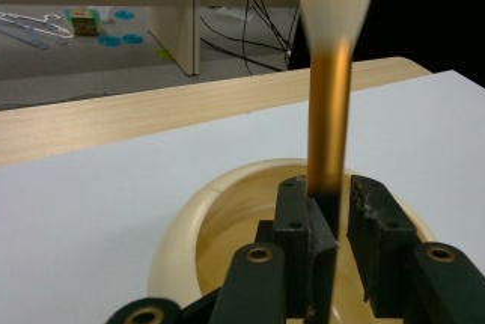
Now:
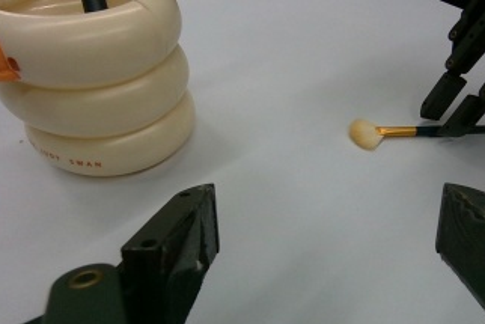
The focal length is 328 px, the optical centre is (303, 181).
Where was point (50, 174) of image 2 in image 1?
out of view
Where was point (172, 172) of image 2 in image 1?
out of view
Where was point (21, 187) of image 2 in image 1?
out of view
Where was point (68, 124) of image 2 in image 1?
out of view
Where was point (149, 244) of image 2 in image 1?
on the gripper
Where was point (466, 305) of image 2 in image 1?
out of view
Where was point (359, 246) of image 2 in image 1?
out of view
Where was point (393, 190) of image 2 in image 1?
out of view
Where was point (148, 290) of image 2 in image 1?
on the gripper
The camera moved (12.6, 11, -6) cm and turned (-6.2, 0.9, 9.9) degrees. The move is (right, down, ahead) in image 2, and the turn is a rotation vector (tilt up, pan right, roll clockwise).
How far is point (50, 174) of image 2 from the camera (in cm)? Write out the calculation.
Same point in image 1: out of view, so can't triangulate
Estimated depth ≈ 20.4 cm
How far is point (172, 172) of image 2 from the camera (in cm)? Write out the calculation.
Same point in image 1: out of view, so can't triangulate
Estimated depth ≈ 21.8 cm
